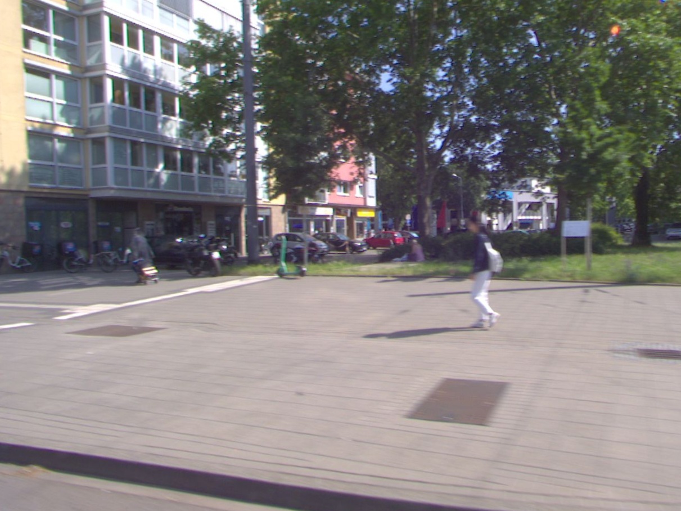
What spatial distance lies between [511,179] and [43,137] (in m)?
23.9

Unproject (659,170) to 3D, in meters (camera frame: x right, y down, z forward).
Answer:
(19.49, -4.96, 31.39)

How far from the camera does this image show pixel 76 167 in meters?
27.1

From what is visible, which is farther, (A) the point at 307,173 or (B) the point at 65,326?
(A) the point at 307,173

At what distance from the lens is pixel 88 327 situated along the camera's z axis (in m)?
9.60

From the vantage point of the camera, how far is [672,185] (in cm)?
3233

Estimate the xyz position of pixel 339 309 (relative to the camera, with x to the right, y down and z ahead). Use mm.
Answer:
(10, 949, 10331)

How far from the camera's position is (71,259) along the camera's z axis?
23.8 metres

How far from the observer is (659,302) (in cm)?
960

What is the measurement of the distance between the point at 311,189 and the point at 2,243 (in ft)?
45.8

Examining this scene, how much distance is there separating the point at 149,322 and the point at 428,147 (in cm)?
2110

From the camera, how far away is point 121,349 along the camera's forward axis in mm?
7561

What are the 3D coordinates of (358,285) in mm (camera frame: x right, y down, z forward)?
(470, 697, 13493)

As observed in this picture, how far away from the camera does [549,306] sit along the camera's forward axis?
9492mm

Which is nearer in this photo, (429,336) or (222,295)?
(429,336)

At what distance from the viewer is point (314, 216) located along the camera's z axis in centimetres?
4443

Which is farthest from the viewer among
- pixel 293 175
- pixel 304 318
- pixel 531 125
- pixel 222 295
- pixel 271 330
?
pixel 531 125

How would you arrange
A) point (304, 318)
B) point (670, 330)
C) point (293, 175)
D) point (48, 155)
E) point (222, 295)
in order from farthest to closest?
point (48, 155)
point (293, 175)
point (222, 295)
point (304, 318)
point (670, 330)

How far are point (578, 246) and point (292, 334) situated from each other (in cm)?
2240

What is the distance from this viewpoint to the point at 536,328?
25.9 feet

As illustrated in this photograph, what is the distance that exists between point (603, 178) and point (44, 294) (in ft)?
47.6

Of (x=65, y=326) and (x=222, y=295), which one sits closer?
(x=65, y=326)

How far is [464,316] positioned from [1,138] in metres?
21.5
